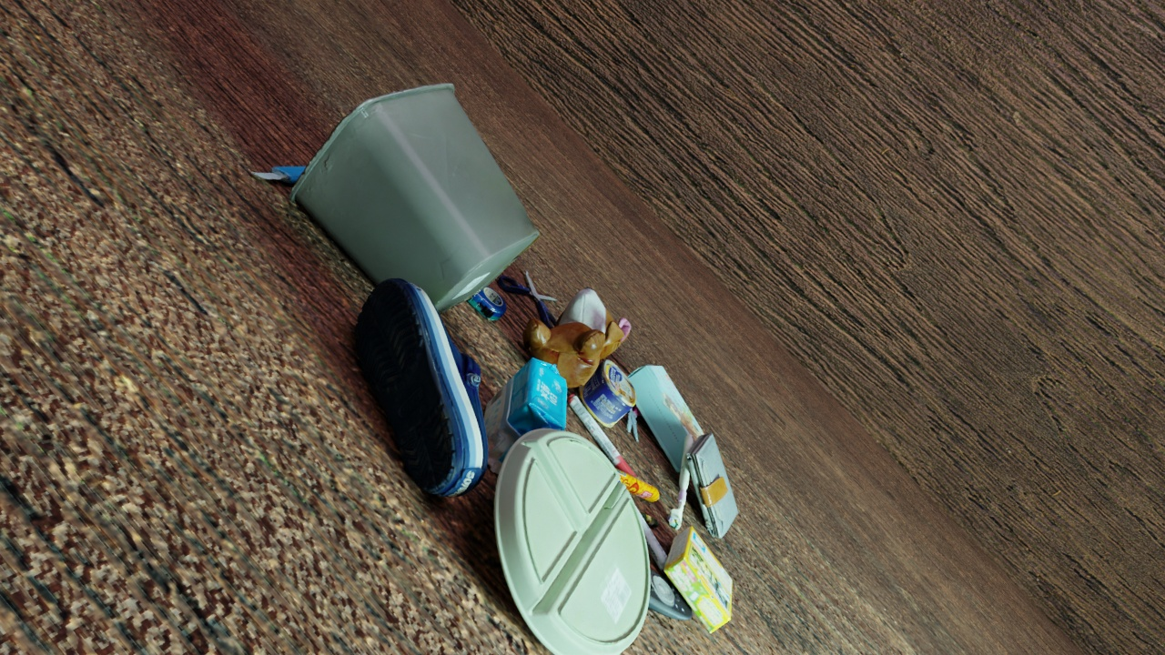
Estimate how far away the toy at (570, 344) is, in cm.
120.1
